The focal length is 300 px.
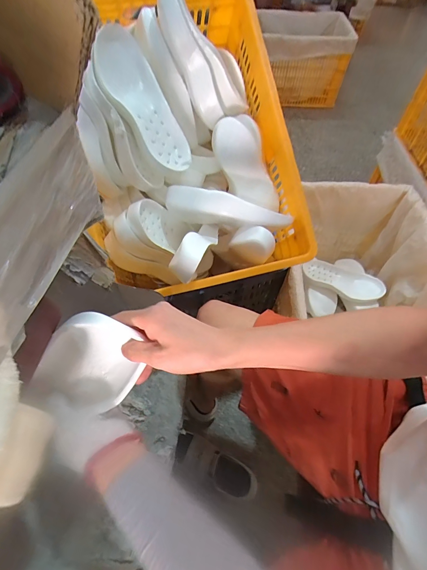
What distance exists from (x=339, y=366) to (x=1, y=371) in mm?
326

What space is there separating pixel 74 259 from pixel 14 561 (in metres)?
0.436

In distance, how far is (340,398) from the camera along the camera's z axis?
0.450m

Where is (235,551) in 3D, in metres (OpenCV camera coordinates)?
(0.021, 0.261, 0.292)

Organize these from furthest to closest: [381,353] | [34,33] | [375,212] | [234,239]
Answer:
[375,212] > [234,239] > [381,353] > [34,33]

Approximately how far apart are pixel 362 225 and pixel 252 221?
770 mm

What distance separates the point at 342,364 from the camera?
335 millimetres

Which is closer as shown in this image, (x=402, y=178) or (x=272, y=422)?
(x=272, y=422)

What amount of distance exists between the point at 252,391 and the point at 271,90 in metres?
0.657

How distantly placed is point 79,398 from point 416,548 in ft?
1.317

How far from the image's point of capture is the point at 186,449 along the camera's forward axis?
865 mm

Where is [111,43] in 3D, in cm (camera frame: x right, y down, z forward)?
(-19.4, -46.2, 56.9)

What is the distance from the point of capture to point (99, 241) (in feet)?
2.163

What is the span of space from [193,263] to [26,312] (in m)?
0.331

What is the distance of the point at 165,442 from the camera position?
619 mm

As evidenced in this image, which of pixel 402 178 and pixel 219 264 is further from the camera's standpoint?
pixel 402 178

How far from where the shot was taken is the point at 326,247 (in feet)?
4.288

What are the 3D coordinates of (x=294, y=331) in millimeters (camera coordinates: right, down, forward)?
(91, 52, 335)

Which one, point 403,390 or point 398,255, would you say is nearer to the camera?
point 403,390

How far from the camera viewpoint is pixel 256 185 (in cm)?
71.9

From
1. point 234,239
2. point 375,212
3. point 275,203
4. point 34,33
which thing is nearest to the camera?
point 34,33

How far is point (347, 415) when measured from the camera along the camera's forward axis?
444mm

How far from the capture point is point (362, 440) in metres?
0.402
